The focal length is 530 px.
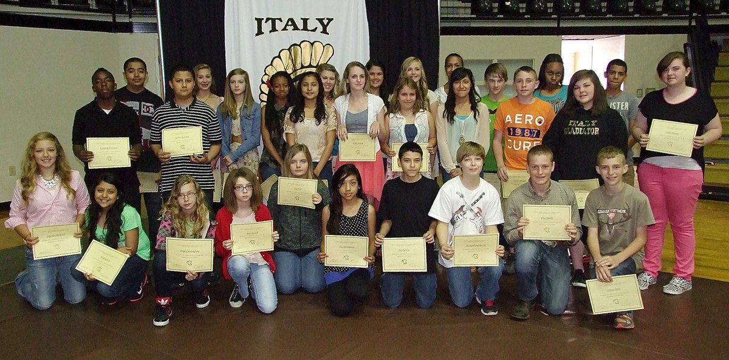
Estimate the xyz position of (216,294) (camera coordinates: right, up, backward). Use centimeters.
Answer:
(-109, -84, -388)

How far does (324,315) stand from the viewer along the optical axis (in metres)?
3.42

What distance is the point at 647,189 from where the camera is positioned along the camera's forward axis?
12.5 feet

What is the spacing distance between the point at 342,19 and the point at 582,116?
271 centimetres

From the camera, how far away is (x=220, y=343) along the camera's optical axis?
3.02 metres

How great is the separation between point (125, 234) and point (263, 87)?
2.32m

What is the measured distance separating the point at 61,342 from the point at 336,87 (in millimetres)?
2856

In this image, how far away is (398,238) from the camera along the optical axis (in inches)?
135

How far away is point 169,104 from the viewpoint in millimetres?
4137

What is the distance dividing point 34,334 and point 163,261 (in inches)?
33.2

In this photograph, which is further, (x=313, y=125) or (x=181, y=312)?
(x=313, y=125)

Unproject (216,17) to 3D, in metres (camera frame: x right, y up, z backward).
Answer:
(-1.49, 1.63, -5.29)

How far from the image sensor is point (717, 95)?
27.2 feet

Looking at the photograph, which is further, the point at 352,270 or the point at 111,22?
the point at 111,22

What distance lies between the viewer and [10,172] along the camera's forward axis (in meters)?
7.21

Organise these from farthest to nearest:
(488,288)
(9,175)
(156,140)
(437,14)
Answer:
(9,175) → (437,14) → (156,140) → (488,288)

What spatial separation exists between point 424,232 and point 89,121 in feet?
9.18

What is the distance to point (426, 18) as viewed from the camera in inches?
216

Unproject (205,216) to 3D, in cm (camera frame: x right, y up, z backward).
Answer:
(-109, -25, -358)

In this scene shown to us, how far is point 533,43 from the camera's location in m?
9.70

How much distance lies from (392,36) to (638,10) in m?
6.50

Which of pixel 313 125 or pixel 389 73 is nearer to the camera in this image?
pixel 313 125

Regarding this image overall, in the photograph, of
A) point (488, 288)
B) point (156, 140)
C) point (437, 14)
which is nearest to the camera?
point (488, 288)
